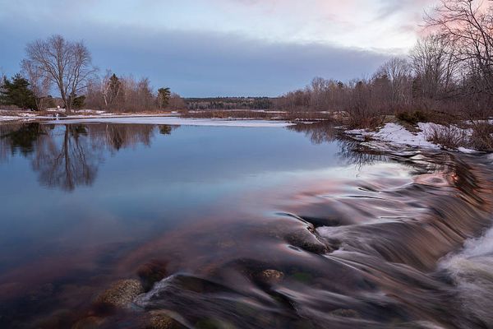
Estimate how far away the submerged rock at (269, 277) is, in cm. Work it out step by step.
Opposite edges: (259, 273), (282, 279)
Actual size: about 29.7 cm
Size in pixels = sqrt((282 - 259)^2 + (279 - 273)^2) = 24 px
Focal length: about 350 px
Depth = focal length * actual size / size in pixels = 350 * 29.7 / 24 = 433.1 cm
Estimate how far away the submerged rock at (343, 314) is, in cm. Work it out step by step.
Opposite edges: (331, 311), (359, 314)
Actual size: about 29.7 cm
Size in pixels = sqrt((359 - 331)^2 + (314 - 311)^2) = 28 px
Depth = focal length * actual size / size in pixels = 350 * 29.7 / 28 = 371.2 cm
